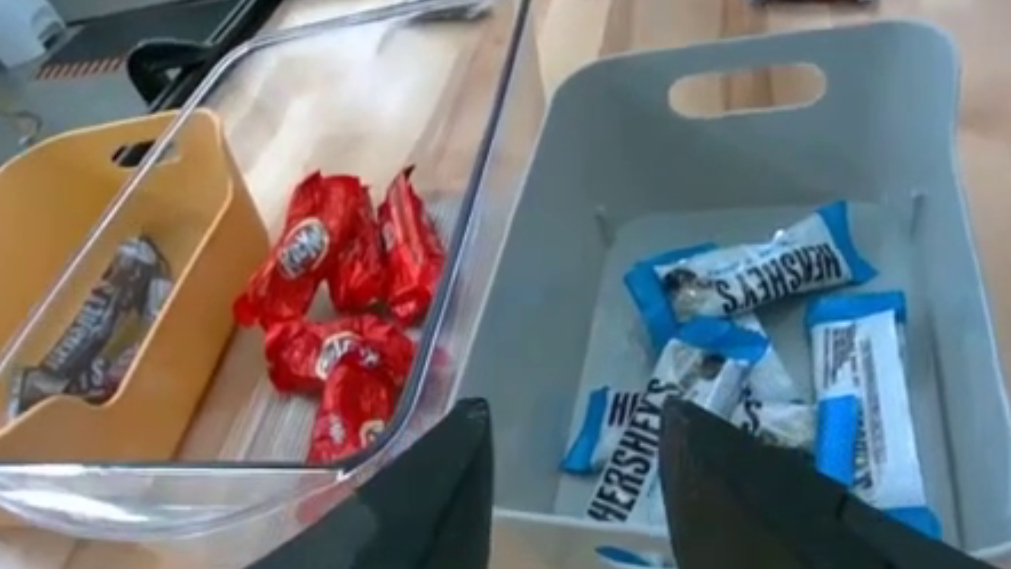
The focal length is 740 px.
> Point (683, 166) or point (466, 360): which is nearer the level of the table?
Point (683, 166) is lower.
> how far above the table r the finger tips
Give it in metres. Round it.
The tips are 0.14 m up.
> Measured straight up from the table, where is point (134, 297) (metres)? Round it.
Its height is 0.03 m.
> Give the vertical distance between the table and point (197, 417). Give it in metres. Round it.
Its height is 0.00 m.
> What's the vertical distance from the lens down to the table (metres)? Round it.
It's 0.23 m up.
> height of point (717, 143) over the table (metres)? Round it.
It's 0.04 m up.
